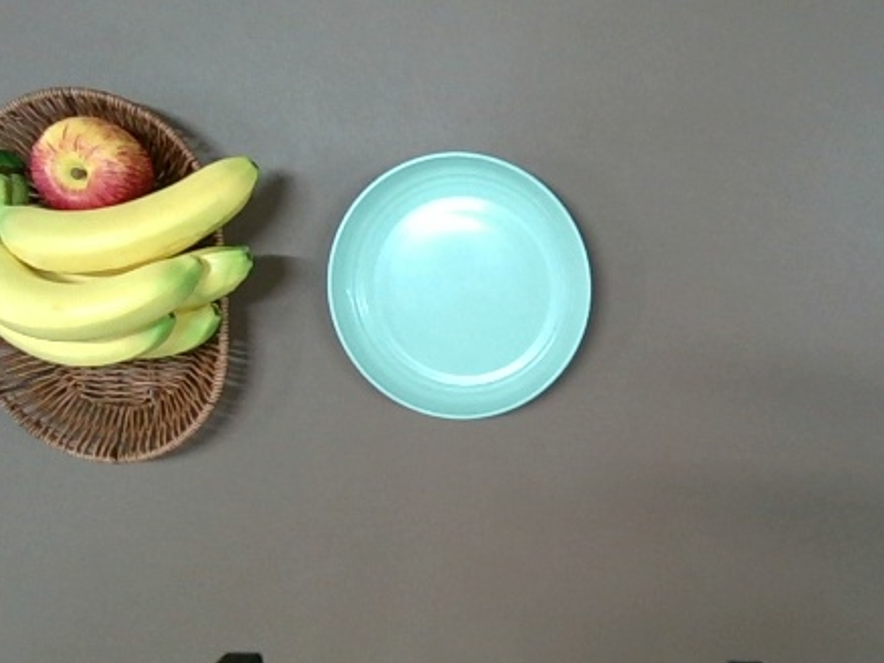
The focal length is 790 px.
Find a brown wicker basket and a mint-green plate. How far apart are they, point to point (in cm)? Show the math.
Brown wicker basket: at (126, 411), depth ≈ 63.6 cm
Mint-green plate: at (460, 277), depth ≈ 60.7 cm
Offset across the image ≈ 29.4 cm
Depth offset = 63.6 − 60.7 = 2.9 cm
Distance = √(offset across the image² + depth offset²) = √(29.4² + 2.9²) = 29.5 cm
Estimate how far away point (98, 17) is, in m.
0.58
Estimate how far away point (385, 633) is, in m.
0.68
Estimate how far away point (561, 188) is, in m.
0.59
